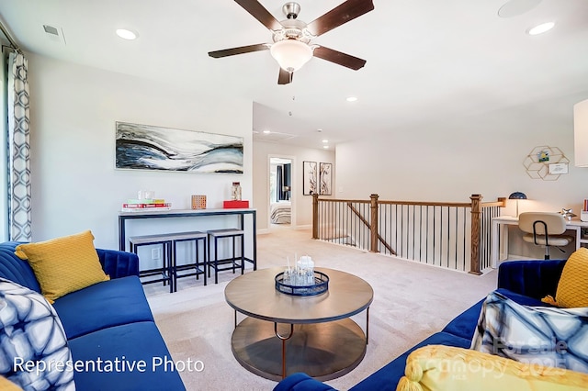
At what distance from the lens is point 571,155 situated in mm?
3855

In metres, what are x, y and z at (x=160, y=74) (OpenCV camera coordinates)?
(-1.55, -1.40, 3.14)

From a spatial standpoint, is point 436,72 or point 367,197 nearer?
point 436,72

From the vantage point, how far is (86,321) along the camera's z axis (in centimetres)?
141

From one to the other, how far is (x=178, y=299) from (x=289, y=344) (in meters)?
1.47

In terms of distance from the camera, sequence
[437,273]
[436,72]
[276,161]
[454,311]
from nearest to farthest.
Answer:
[454,311]
[436,72]
[437,273]
[276,161]

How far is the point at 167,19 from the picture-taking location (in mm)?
2123

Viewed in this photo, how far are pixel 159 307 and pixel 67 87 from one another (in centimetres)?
251

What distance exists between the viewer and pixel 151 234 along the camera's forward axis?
3.31 m

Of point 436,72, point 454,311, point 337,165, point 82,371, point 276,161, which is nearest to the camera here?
point 82,371

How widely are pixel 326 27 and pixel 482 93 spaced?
3033mm

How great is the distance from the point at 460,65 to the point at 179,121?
3.33 m

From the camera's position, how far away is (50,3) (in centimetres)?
196

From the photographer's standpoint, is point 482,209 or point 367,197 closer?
point 482,209

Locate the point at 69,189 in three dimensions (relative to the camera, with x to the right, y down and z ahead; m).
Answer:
(-2.40, -0.06, 2.89)

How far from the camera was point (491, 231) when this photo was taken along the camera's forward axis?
4.33 m

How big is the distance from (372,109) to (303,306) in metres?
3.71

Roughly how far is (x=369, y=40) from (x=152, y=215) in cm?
276

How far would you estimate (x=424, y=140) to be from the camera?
5.58 m

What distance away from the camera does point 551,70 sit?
2.99m

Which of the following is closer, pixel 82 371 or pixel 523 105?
pixel 82 371

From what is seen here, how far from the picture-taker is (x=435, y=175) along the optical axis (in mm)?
5465

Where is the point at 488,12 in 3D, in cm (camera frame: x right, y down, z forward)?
(143, -135, 200)
